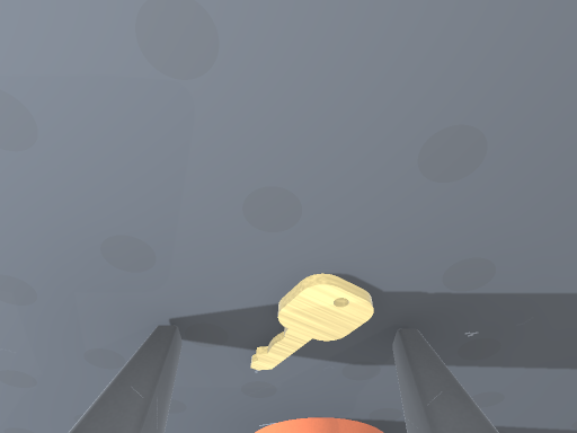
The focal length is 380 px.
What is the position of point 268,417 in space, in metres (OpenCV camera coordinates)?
(-0.008, 0.080, 0.152)

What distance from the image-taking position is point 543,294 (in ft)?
0.330

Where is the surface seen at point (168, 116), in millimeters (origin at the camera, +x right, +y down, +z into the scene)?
(-21, -18, 68)

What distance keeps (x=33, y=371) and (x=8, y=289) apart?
45 millimetres

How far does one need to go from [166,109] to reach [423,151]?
0.157ft

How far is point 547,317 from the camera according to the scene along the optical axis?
0.107 m

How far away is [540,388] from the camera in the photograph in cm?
13.5

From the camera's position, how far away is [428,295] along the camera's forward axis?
10.1 cm

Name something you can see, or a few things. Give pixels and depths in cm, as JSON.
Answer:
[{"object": "key", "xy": [314, 316], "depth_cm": 10.1}]

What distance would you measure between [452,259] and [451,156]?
0.030 metres

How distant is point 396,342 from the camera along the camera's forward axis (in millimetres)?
109

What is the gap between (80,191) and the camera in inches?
3.12

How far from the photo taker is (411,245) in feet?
0.292

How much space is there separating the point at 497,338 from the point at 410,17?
3.86 inches

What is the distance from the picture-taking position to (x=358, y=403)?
0.143 m
